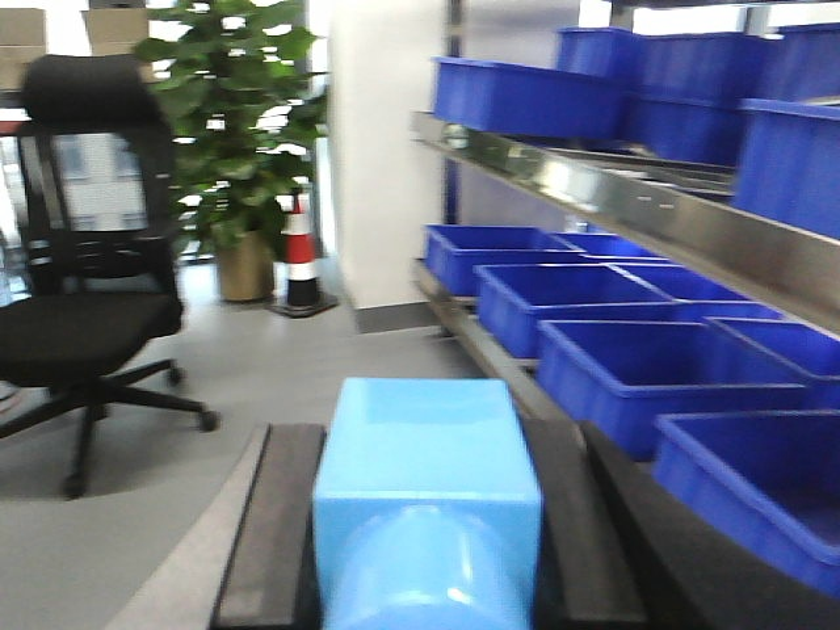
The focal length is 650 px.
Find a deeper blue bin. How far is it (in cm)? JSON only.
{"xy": [789, 183], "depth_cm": 82.3}
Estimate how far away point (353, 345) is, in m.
2.71
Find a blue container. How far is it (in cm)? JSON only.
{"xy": [722, 475], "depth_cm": 99.0}
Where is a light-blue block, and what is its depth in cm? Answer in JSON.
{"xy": [427, 508], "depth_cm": 8.7}
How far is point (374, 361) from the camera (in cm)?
258.0
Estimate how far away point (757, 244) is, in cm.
83.3
